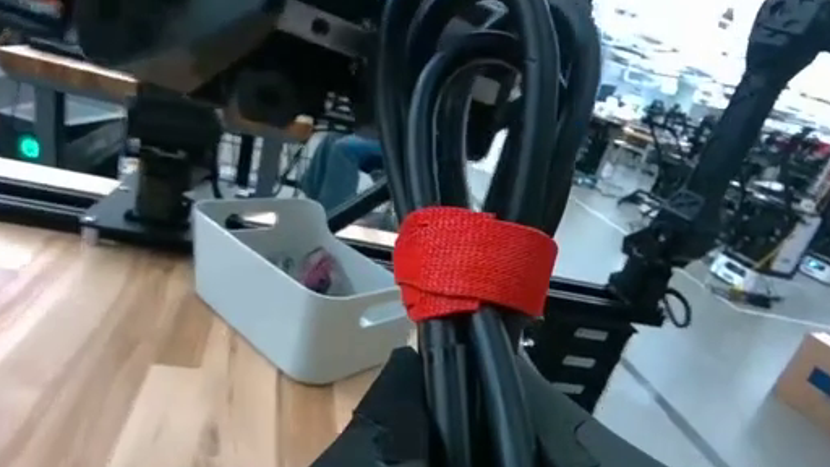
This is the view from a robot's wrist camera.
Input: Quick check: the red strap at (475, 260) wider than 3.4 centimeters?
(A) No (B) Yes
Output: A
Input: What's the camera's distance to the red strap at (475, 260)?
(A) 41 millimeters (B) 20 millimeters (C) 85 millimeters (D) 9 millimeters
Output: C
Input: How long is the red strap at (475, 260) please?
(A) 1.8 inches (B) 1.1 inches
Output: B
